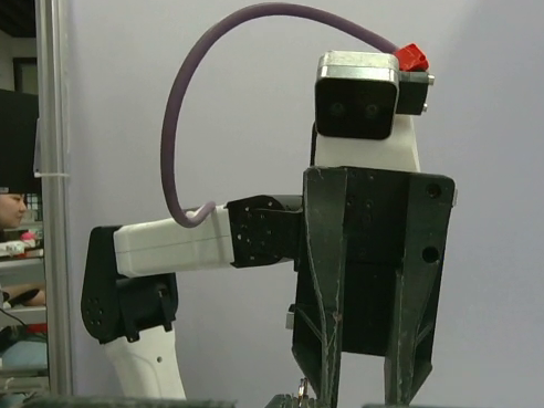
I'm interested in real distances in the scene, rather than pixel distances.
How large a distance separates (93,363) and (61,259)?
0.175m

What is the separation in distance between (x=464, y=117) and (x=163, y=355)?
55.8 centimetres

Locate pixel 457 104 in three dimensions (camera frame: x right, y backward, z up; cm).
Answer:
(29.4, -67.5, 15.8)

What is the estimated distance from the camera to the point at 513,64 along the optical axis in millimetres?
666

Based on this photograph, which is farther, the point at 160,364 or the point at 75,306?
the point at 75,306

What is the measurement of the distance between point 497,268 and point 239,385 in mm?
467

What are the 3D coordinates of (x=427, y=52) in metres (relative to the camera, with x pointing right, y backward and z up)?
(0.245, -0.673, 0.238)

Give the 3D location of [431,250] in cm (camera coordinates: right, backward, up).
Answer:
(7.2, -19.0, -2.1)

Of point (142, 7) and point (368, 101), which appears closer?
point (368, 101)

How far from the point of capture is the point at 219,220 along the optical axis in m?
0.391

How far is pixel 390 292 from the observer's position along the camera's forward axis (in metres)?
0.208

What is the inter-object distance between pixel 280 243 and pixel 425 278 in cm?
18.1

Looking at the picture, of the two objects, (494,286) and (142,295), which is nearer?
(142,295)

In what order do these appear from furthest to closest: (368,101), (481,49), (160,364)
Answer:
(481,49) → (160,364) → (368,101)

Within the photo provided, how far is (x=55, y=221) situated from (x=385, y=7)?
605 millimetres

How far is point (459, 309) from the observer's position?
2.253 feet

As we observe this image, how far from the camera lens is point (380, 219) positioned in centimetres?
21.0

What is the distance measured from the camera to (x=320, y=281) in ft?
0.628

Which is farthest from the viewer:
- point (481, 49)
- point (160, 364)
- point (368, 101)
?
point (481, 49)

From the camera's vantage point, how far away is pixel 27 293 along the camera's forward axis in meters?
0.754

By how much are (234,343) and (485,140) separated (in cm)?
52.2

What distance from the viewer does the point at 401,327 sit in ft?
0.595

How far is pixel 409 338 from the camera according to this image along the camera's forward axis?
7.05 inches
